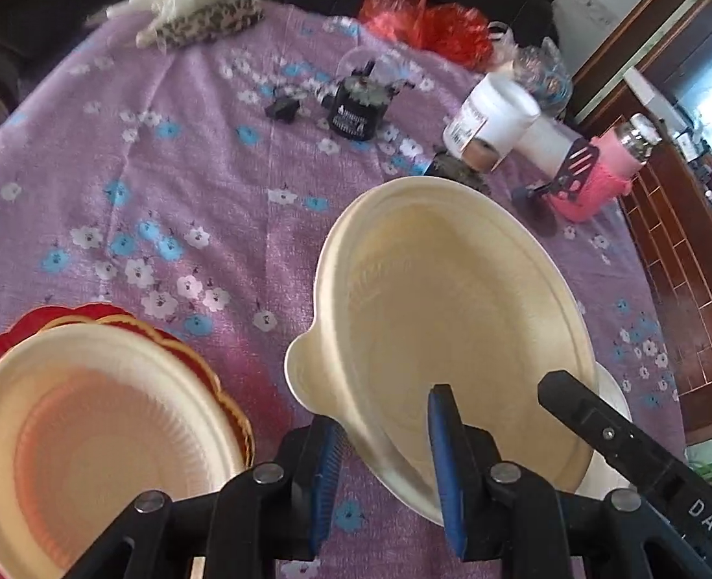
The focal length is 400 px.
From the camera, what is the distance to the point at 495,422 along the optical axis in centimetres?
16.7

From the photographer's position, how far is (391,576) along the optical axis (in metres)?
0.229

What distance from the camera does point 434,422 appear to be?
0.344 ft

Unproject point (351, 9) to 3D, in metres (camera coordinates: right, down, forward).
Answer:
(-0.034, -0.925, 1.085)

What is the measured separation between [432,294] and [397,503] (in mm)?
172

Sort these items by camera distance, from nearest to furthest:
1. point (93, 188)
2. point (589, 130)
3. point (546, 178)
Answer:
point (93, 188)
point (546, 178)
point (589, 130)

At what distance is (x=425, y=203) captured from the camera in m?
0.177

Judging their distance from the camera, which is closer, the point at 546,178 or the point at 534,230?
the point at 534,230

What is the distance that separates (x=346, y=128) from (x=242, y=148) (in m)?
0.118

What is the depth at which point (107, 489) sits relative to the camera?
16.3 cm

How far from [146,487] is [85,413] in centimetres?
5.1

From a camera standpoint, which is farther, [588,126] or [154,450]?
[588,126]

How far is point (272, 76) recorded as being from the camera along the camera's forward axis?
433 millimetres

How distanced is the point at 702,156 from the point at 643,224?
0.339m

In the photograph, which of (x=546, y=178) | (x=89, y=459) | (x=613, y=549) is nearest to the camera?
(x=613, y=549)

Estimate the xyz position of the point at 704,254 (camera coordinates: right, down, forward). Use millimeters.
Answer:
(946, -99, 776)

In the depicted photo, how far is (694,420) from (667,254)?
0.494 metres

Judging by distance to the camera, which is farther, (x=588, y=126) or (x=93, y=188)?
(x=588, y=126)

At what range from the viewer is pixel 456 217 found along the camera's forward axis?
0.608 ft

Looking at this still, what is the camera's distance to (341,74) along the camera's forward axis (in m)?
0.479

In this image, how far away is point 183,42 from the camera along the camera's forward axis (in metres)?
0.398

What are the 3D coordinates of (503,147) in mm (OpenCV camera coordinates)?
(180, -177, 447)

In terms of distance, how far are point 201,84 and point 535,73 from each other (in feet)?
3.550
